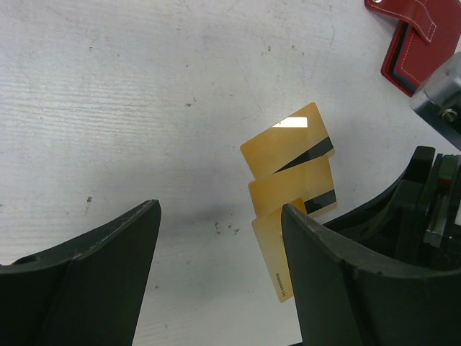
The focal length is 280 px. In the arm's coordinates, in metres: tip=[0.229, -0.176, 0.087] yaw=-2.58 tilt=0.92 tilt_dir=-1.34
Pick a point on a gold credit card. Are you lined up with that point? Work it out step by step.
Gold credit card: pixel (307, 180)
Spot straight below the gripper: (185, 195)
Gap right in the image ≈ 0.113 m
Gap up in the image ≈ 0.010 m
Image right, in the arm's axes = (cos(yaw), sin(yaw)) = (cos(-2.58), sin(-2.58)) = (-0.846, -0.533)
Image up, in the arm's axes = (-sin(yaw), cos(yaw)) = (0.533, -0.846)
Move = gap right × image right + gap up × image up = 0.113 × (-0.846, -0.533) + 0.010 × (0.533, -0.846) = (-0.090, -0.069) m
Goal = tip + move = (0.229, -0.176) + (-0.090, -0.069) = (0.139, -0.245) m
Length of the move = √((-0.090)² + (-0.069)²) = 0.113 m
Lined up (within 0.02 m)? 0.113 ≥ 0.02, so no
